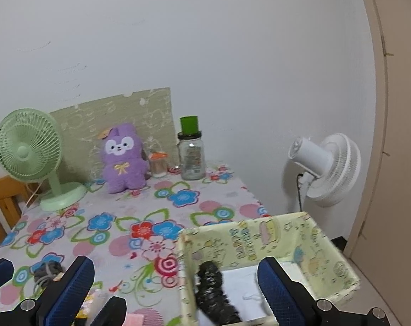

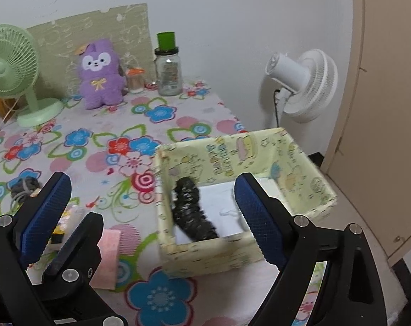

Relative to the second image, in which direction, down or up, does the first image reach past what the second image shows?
up
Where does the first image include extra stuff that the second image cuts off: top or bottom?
top
